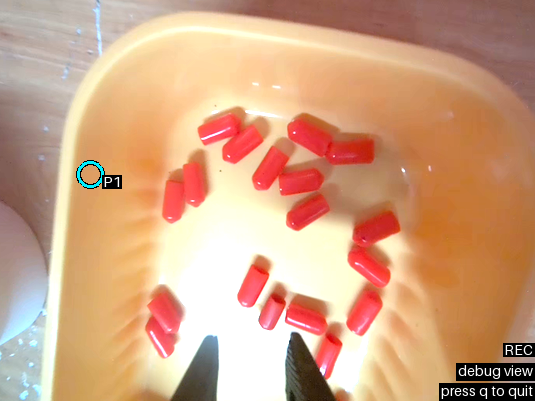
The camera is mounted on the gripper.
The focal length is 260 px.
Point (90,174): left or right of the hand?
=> Left
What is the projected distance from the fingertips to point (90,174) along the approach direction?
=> 1.5 inches
